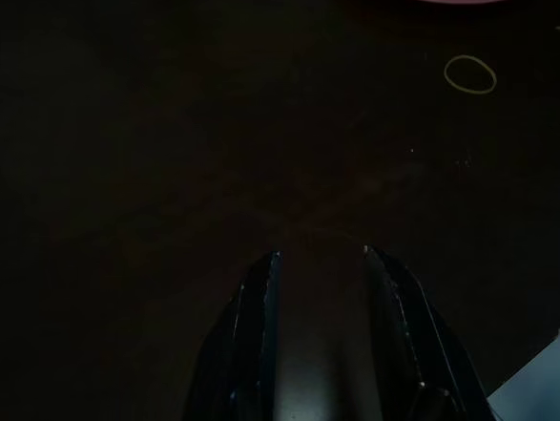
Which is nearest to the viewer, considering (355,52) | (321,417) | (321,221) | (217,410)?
(217,410)

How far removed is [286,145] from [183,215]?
6.9 cm

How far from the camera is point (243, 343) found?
70mm

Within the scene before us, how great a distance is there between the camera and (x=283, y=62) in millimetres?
260

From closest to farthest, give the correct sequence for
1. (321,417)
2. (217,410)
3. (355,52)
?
(217,410) → (321,417) → (355,52)

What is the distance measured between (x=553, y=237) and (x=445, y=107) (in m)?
0.094

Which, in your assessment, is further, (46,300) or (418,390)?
(46,300)

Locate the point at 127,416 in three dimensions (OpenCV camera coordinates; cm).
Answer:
(-5.8, 7.9, 14.9)

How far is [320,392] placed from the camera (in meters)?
0.146

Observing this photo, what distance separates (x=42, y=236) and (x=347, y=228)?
153mm

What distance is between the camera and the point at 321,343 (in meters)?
0.156

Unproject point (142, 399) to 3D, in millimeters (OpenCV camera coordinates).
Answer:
(-54, 74, 152)

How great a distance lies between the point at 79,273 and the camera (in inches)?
7.27

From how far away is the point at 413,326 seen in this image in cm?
7.3

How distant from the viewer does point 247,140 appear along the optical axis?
0.733 feet

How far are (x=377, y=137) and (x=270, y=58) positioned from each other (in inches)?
3.83

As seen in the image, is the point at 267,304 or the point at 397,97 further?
the point at 397,97

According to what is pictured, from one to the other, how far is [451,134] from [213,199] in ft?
0.454

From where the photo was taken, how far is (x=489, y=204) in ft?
0.630

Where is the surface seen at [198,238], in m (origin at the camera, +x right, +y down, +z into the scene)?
(-0.039, 0.013, 0.191)

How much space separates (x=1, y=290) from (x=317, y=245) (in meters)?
0.149

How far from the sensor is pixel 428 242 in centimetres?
18.2

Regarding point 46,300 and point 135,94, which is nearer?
point 46,300
